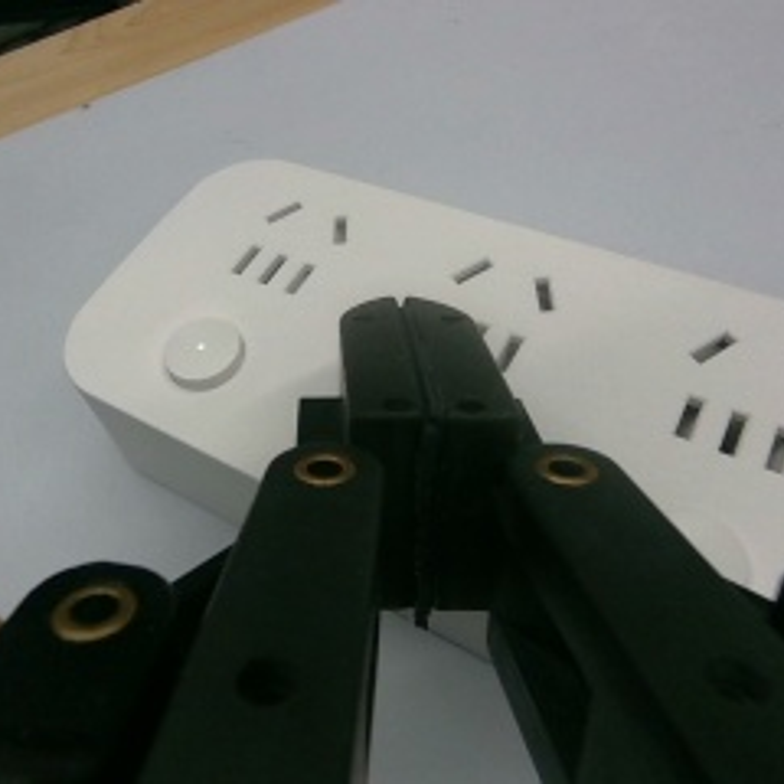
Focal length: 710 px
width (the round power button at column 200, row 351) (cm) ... 1.5
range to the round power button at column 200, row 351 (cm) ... 13.0
